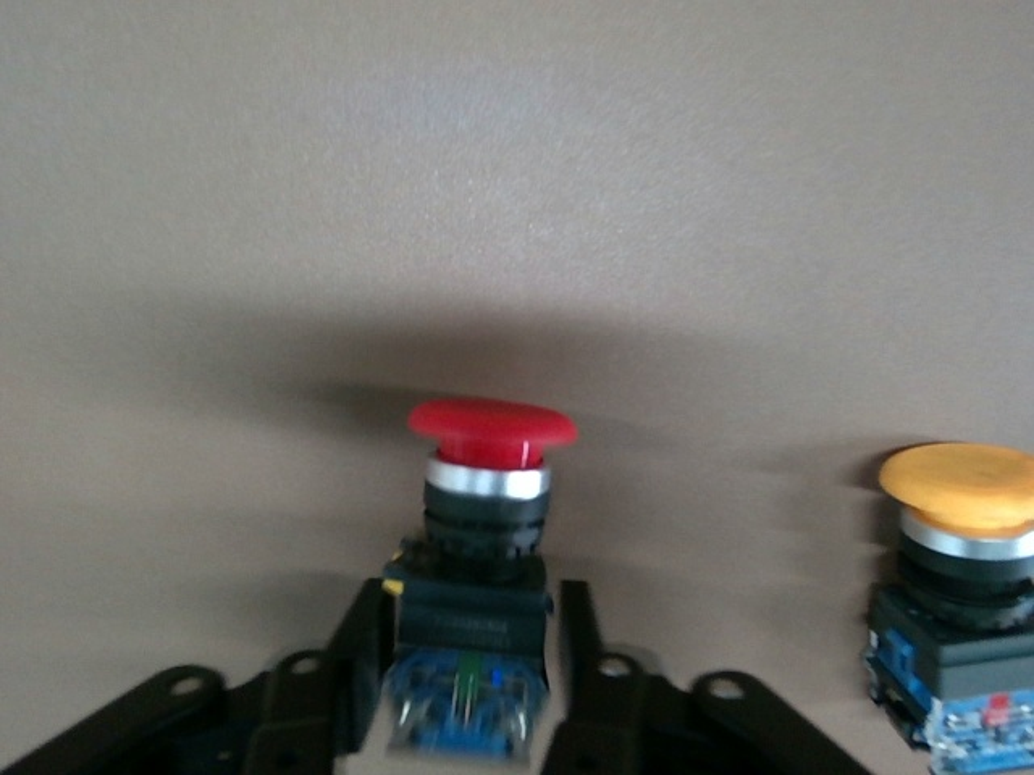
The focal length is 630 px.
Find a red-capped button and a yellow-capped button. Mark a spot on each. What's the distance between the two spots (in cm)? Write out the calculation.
Red-capped button: pixel (479, 431), depth ≈ 13.4 cm
Yellow-capped button: pixel (971, 488), depth ≈ 14.7 cm
Difference across the image ≈ 11.7 cm
Depth difference = 14.7 - 13.4 = 1.3 cm
Distance = sqrt(difference across the image^2 + depth difference^2) = sqrt(11.7^2 + 1.3^2) = 11.8 cm
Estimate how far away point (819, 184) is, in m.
0.155
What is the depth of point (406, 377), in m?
0.160
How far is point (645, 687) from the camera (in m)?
0.112
